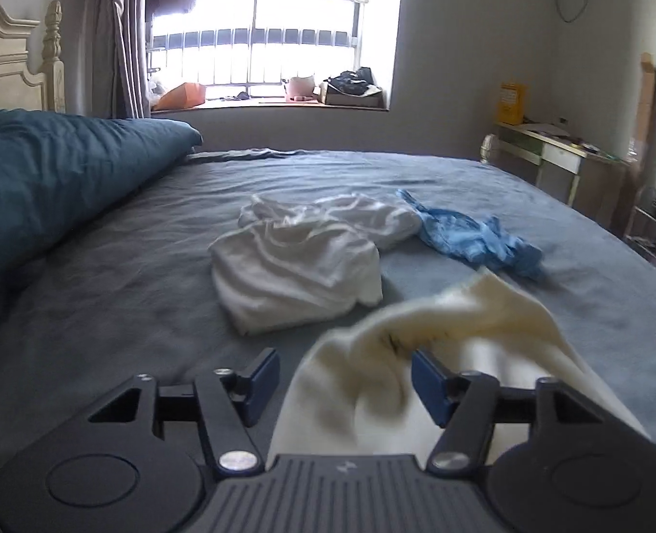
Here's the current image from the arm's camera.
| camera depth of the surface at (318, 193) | 0.93 meters |
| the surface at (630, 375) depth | 0.37 meters |
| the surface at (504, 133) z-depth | 1.95 meters |
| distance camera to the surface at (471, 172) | 1.28 meters |
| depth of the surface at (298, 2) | 2.14 meters |
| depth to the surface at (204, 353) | 0.42 meters |
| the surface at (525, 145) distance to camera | 1.78 meters |
